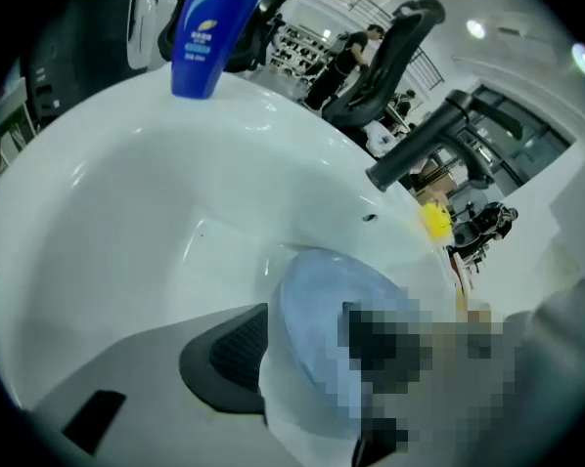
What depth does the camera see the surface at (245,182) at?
5.9 inches
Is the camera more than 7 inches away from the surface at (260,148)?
No
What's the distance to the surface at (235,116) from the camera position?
4.5 inches
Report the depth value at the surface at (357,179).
7.1 inches
